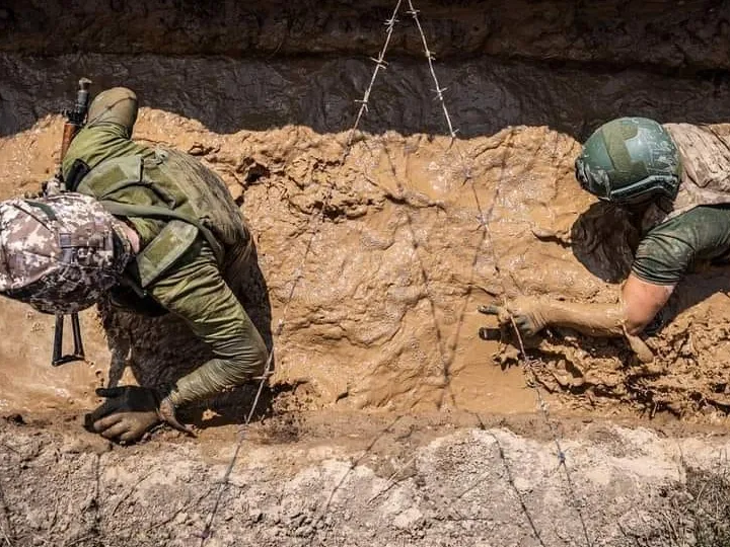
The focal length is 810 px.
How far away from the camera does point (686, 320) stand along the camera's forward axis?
4185mm

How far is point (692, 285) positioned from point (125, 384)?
9.93ft

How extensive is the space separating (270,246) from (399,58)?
52.2 inches

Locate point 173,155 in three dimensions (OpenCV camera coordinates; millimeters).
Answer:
(-865, -536, 3705)

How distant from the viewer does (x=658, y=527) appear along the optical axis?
10.9 ft

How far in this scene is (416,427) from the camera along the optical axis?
3.77 m

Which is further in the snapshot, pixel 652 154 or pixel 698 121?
pixel 698 121

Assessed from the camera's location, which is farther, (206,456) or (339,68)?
(339,68)

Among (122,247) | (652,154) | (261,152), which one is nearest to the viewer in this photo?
(122,247)

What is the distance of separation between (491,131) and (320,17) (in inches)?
44.5

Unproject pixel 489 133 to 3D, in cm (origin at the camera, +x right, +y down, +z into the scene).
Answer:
(70, -79, 452)

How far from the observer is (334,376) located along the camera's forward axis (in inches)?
164

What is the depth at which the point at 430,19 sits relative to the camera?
443 cm

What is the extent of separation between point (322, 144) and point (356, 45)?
596 millimetres

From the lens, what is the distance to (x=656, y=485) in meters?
3.43

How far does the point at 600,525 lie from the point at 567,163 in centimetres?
202

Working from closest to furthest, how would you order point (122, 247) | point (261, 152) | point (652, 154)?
point (122, 247) < point (652, 154) < point (261, 152)

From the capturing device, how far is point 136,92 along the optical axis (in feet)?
15.0

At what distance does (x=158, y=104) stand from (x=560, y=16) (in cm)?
228

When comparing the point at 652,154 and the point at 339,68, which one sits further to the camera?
the point at 339,68

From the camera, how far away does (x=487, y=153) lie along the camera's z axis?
4475 millimetres

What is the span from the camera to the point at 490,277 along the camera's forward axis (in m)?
4.28

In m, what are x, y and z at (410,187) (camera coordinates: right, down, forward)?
(0.25, -0.47, 4.41)
